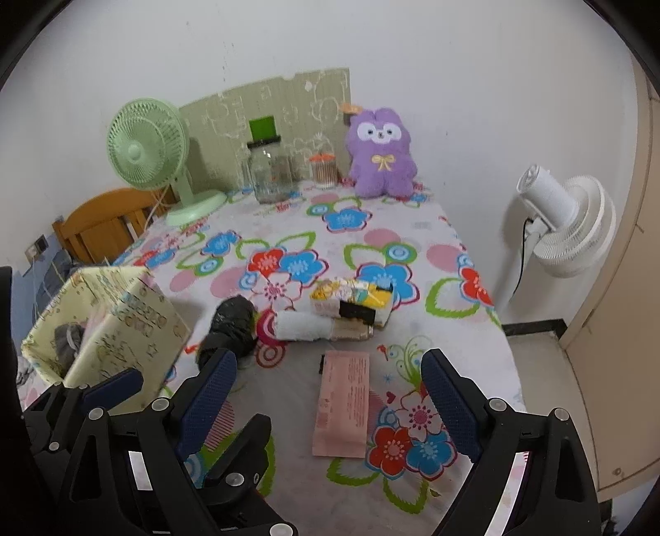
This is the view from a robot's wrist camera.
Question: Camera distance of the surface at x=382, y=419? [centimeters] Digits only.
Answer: 17.4

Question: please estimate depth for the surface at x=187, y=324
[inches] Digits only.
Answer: 10.8

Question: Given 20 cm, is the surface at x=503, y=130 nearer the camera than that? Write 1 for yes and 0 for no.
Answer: 0

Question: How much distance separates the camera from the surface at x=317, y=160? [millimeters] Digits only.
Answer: 486

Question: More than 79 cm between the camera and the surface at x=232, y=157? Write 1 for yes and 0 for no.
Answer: 0

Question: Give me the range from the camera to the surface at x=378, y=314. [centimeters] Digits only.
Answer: 22.1

